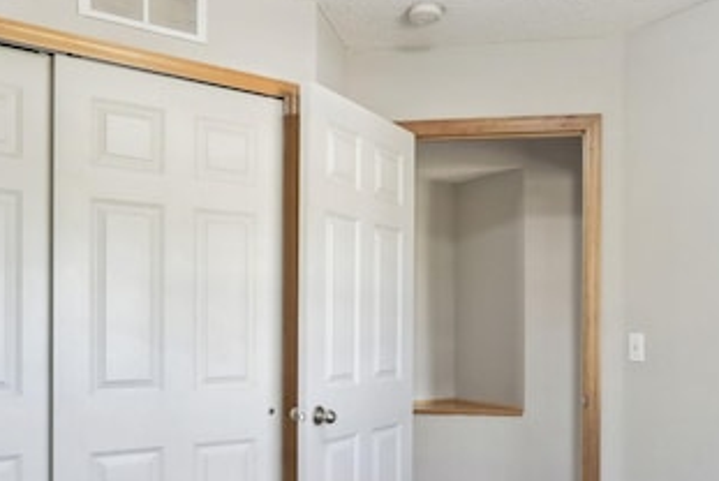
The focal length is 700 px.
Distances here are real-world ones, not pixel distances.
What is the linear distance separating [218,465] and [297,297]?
2.08ft

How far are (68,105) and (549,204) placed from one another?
276 centimetres

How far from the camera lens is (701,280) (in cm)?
251

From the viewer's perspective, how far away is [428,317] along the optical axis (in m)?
4.59

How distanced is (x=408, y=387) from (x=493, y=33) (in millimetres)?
1505

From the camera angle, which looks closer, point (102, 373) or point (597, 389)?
point (102, 373)

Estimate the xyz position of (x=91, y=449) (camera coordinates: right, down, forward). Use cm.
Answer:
(-82, 65, 219)

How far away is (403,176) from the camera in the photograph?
9.60ft

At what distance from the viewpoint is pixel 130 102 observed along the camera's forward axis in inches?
93.6

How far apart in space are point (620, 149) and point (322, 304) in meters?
1.42

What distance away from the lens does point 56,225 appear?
2.22 m

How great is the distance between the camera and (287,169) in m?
2.59

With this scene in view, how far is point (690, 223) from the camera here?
258 cm

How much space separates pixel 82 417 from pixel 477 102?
77.4 inches

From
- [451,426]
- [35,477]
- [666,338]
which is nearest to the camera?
[35,477]

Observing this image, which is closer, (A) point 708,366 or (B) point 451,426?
(A) point 708,366

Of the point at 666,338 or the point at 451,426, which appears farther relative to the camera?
the point at 451,426

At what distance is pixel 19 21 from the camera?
2.22 meters

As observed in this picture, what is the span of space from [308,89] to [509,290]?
227 centimetres

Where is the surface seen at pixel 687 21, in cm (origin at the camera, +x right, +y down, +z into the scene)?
(126, -82, 267)

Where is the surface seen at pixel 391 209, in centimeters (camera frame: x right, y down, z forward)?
(14, -12, 284)

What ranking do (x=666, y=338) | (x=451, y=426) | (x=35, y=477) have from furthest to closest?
(x=451, y=426) > (x=666, y=338) > (x=35, y=477)

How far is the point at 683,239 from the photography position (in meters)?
2.59
